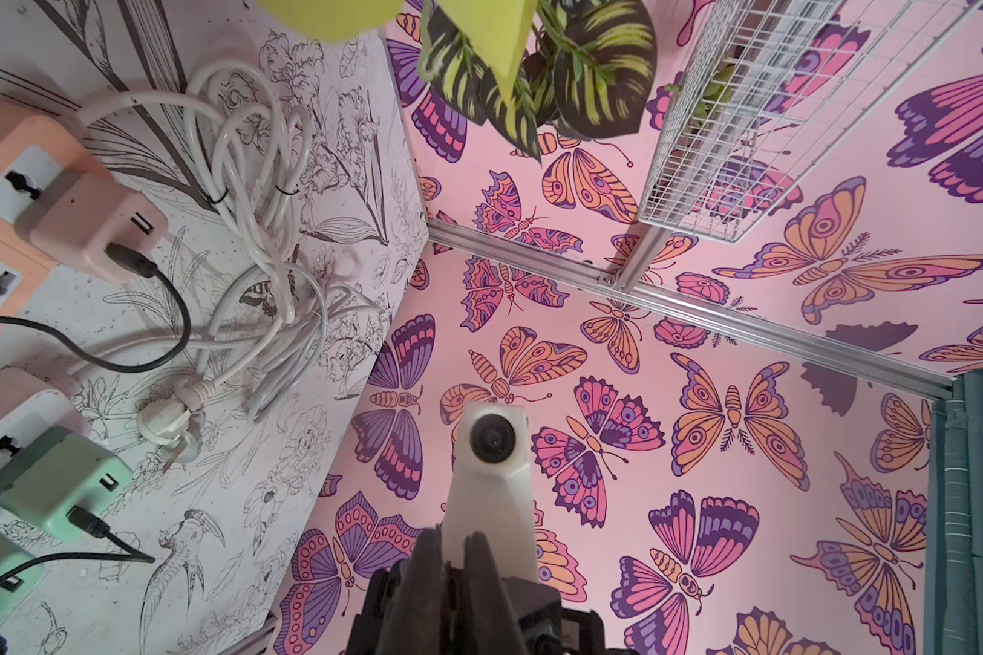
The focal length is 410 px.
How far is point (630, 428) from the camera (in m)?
0.72
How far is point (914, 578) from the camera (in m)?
0.62
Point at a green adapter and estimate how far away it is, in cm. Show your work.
Location: (64, 473)
Edges: (22, 450), (95, 514)
Size in the image = sqrt((95 - 22)^2 + (514 - 450)^2) = 97 px
Actual size ≈ 5.3 cm
Depth = focal length * actual size / size in the image = 410 * 5.3 / 97 = 22.4 cm
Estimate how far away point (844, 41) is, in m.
0.36
